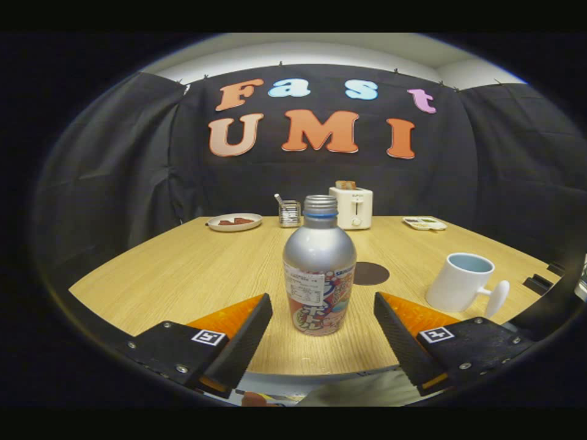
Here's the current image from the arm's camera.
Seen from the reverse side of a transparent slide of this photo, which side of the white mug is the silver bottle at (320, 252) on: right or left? right
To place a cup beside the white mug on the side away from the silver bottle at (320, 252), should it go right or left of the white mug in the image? right
